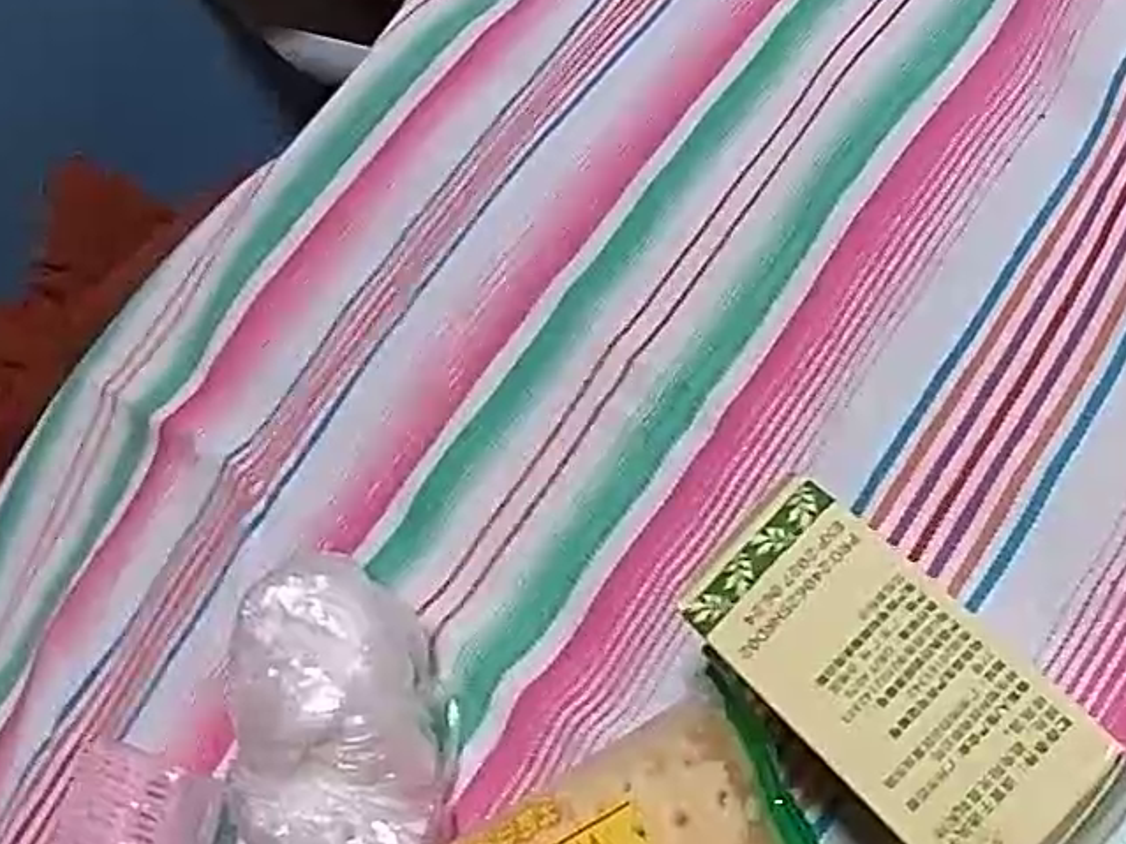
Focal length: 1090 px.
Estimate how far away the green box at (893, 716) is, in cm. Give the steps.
Real span ≈ 3.1 cm
Edges: (836, 777), (982, 624)
Span in the image = √((982 - 836)² + (777 - 624)²) = 211 px
Depth = focal length × real span / span in the image = 1090 × 3.1 / 211 = 16.0 cm
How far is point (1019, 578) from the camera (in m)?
0.187
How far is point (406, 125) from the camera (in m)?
0.337
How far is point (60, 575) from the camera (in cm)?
32.9
